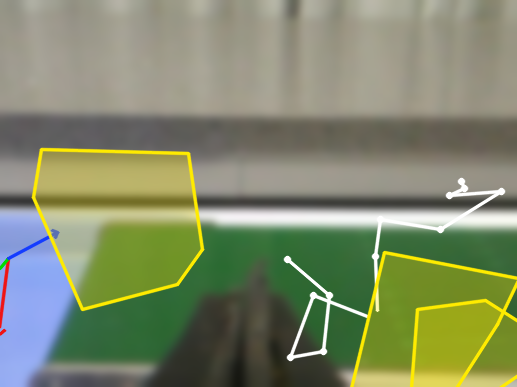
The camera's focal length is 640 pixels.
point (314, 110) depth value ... 606 millimeters
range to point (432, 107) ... 618 millimeters
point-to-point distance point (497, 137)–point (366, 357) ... 363 millimeters
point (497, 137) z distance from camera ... 606 millimeters
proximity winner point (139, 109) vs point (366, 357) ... point (366, 357)
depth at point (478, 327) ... 340 millimeters
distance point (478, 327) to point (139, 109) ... 372 millimeters
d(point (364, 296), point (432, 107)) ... 307 millimeters
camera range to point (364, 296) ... 365 millimeters
